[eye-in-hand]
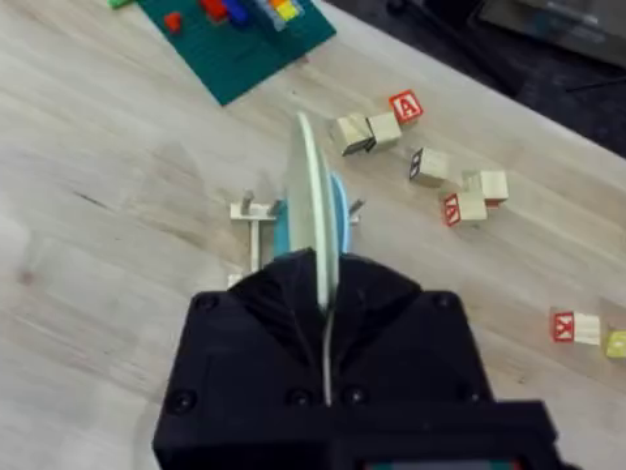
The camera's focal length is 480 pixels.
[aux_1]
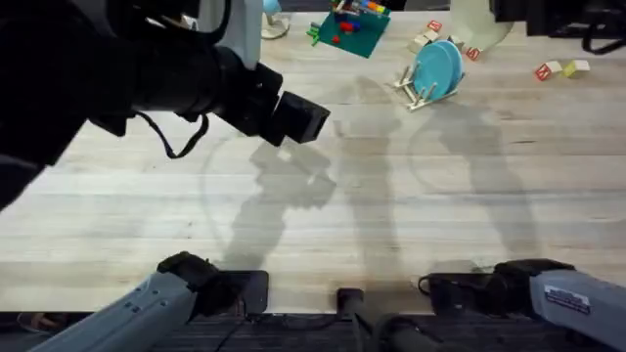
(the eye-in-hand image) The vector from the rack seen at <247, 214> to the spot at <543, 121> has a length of 0.38 m.
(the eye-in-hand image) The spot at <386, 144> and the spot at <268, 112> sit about 0.13 m from each other.
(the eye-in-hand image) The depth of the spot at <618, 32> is 1.64 m.
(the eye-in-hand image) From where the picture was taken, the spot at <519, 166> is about 0.54 m away.
